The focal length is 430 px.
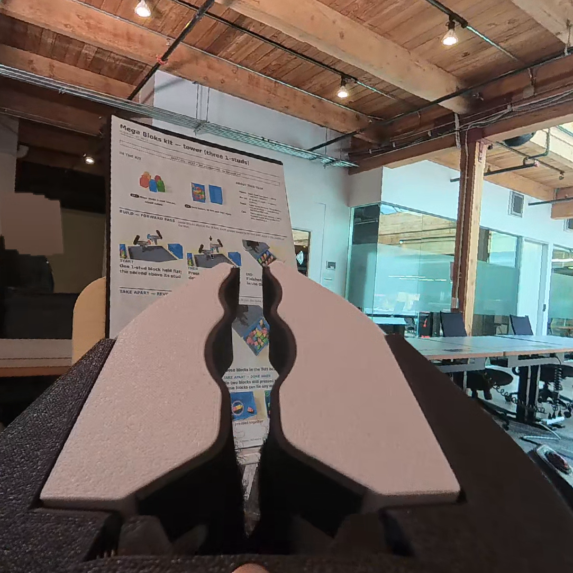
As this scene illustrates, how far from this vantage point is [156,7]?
365.7 cm

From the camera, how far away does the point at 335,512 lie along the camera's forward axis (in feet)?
0.23

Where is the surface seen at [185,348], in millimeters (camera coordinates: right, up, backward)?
(-23, -14, -90)

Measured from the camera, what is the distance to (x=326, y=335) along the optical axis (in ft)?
0.32

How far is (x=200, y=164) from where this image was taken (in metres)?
0.61

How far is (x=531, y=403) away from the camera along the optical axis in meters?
4.12

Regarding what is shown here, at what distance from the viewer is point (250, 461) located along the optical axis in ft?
1.73

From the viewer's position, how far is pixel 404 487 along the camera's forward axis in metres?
0.07

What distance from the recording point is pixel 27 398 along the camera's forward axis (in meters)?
1.48

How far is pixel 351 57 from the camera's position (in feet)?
12.58
